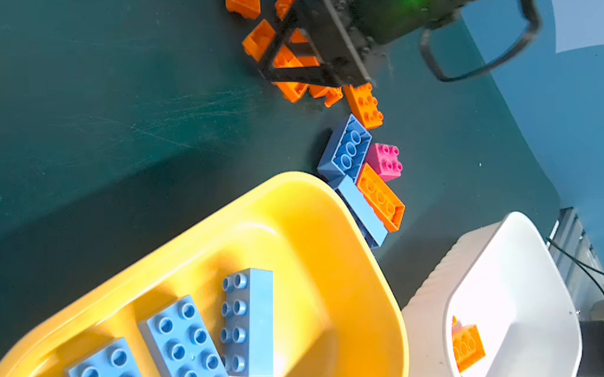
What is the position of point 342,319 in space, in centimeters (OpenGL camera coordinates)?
(2.9, -9.7, -31.8)

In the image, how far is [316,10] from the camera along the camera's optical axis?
248mm

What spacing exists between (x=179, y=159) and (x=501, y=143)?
1.799 feet

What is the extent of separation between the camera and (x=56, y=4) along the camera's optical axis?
247 mm

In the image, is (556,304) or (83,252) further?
(556,304)

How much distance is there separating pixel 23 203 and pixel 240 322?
5.81 inches

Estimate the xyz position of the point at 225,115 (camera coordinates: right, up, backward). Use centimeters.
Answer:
(-6.4, 5.4, -31.9)

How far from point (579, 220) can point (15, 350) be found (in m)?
0.88

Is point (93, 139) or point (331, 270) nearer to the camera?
point (93, 139)

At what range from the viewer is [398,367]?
28.8cm

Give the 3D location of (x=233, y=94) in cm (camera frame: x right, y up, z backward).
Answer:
(-6.0, 7.2, -33.0)

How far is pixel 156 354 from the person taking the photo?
224mm

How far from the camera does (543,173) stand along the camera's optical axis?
75.3cm

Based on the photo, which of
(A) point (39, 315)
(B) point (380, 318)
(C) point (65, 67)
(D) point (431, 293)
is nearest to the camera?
(A) point (39, 315)

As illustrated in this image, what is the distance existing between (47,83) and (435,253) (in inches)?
15.99

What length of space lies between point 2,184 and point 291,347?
0.724 feet

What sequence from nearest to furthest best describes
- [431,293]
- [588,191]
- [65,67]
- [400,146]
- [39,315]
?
[39,315]
[65,67]
[431,293]
[400,146]
[588,191]

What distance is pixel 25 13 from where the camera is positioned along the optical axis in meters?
0.23

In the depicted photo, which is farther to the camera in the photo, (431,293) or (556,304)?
(556,304)

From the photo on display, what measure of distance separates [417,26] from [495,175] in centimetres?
43.2

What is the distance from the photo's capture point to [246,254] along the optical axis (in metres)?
0.29

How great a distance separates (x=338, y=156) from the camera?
37.2cm

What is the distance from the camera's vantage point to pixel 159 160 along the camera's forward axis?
268mm
